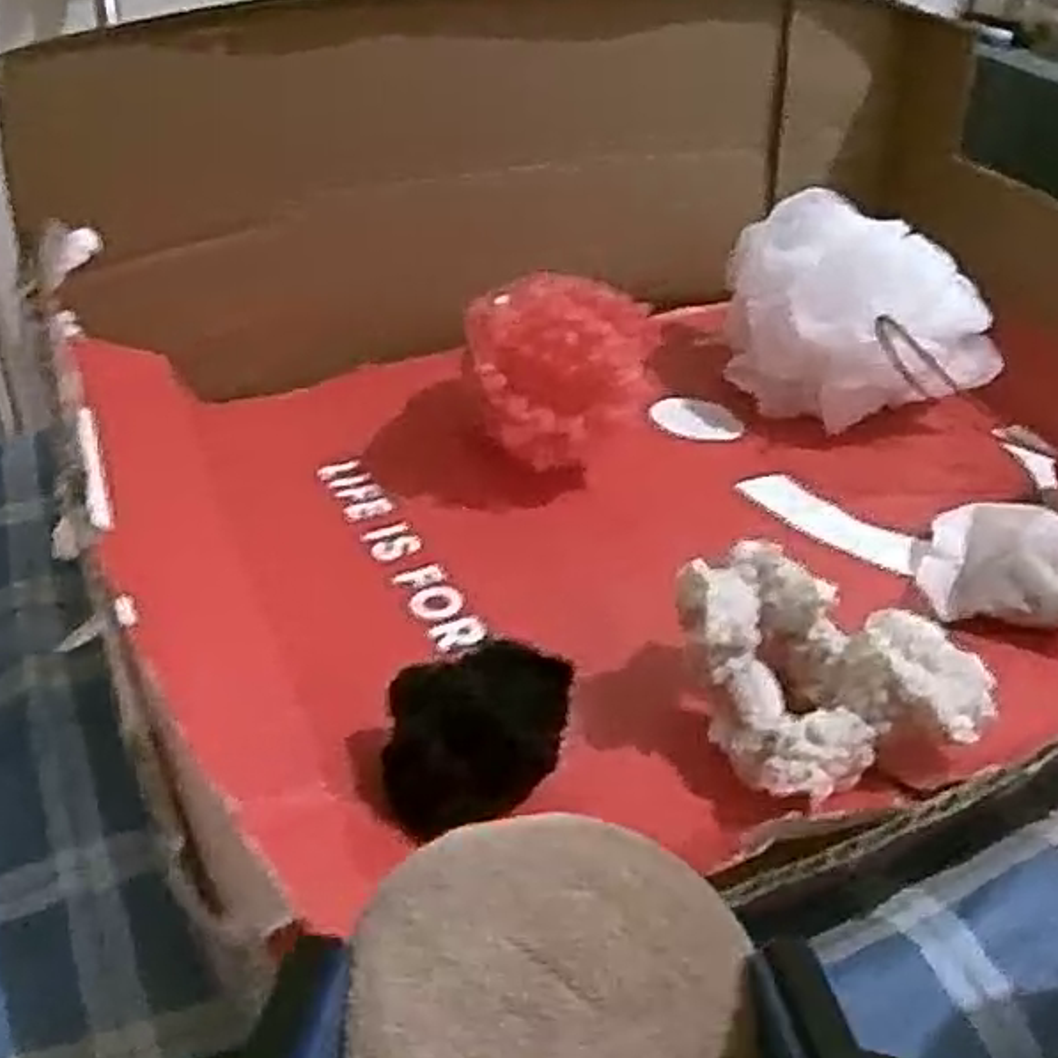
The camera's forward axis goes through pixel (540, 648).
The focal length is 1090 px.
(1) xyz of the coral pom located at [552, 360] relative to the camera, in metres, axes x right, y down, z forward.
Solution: (0.001, -0.093, 0.297)
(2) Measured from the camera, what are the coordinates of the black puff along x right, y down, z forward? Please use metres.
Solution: (-0.013, 0.006, 0.212)
